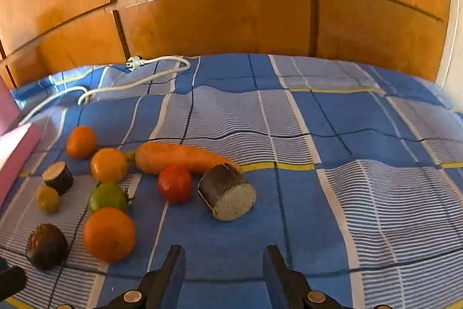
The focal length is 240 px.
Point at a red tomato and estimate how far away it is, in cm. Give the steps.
Pixel: (173, 180)
Opposite edges: (174, 165), (174, 203)
Size in pixels = 203 − 165 = 38 px
True size ≈ 3.1 cm
Depth = focal length × true size / size in pixels = 240 × 3.1 / 38 = 19.6 cm
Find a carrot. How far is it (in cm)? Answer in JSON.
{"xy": [152, 157], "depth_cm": 20.2}
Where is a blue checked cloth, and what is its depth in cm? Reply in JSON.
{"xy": [384, 195], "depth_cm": 17.2}
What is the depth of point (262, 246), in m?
0.156
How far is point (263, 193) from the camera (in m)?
0.189
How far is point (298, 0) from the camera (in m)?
0.335
